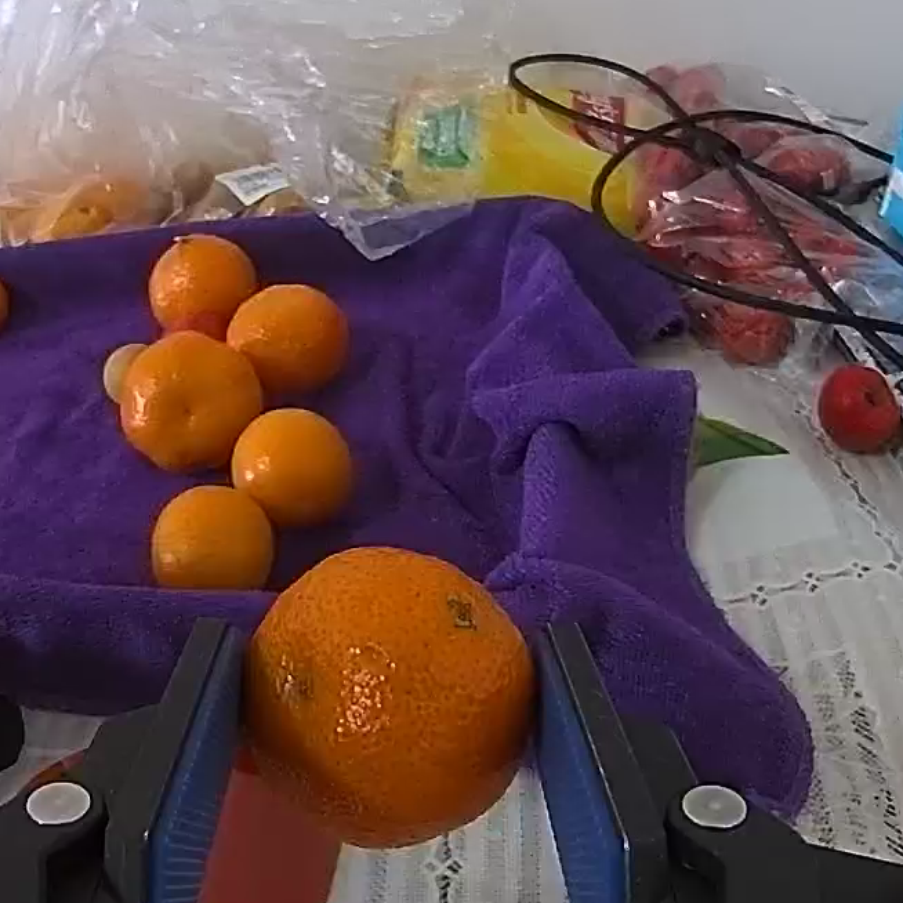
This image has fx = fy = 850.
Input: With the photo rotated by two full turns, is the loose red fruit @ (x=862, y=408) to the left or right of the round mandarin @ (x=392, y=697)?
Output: right
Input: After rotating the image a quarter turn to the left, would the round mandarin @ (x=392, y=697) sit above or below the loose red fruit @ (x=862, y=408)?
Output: below
